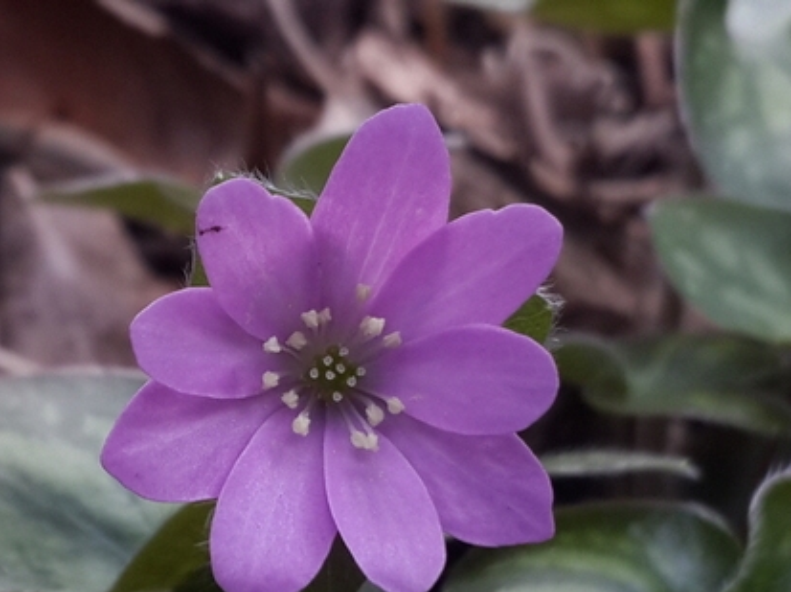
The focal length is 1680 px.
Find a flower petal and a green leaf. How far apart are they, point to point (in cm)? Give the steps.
Flower petal: pixel (380, 202), depth: about 8.3 cm
Green leaf: pixel (2, 495), depth: about 10.2 cm
Offset in the image plane: about 2.7 cm
Depth offset = 10.2 - 8.3 = 1.9 cm
Straight-line distance = sqrt(offset in the image plane^2 + depth offset^2) = sqrt(2.7^2 + 1.9^2) = 3.3 cm
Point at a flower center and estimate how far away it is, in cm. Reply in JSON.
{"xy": [334, 372], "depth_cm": 9.0}
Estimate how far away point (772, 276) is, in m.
0.12
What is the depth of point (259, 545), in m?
0.08
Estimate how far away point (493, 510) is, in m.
0.08
